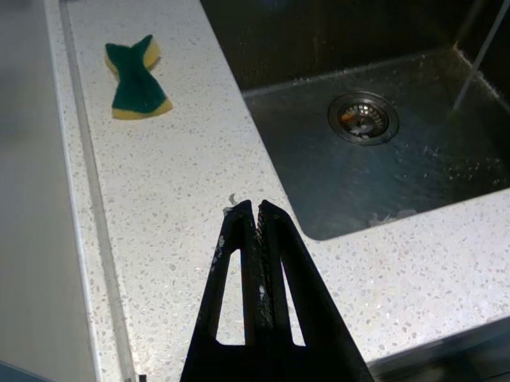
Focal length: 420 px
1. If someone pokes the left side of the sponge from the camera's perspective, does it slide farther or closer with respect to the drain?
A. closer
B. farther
A.
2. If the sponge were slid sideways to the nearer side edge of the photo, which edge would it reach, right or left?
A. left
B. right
A.
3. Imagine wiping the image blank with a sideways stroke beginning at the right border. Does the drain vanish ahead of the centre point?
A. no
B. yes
B.
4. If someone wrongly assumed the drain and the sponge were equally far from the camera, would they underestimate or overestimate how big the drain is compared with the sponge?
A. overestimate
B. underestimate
B.
